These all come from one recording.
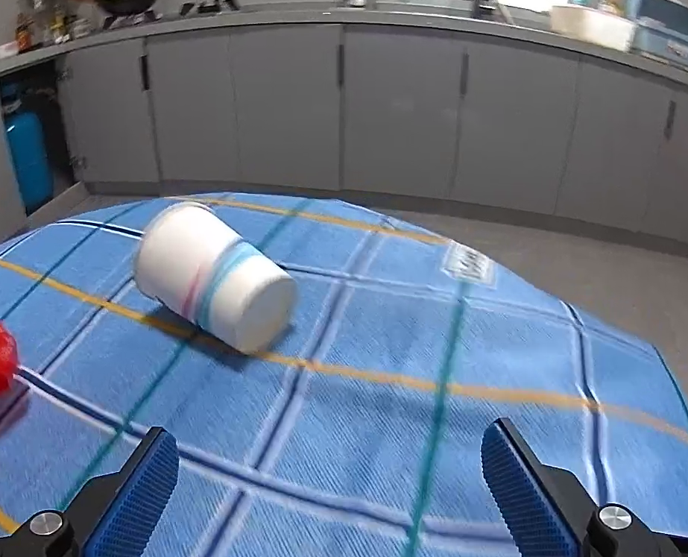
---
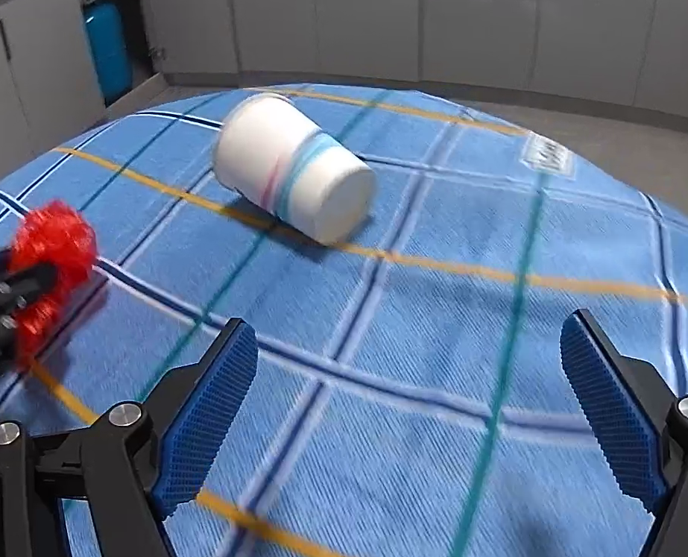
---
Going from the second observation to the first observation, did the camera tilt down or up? up
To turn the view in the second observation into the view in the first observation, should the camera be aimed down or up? up
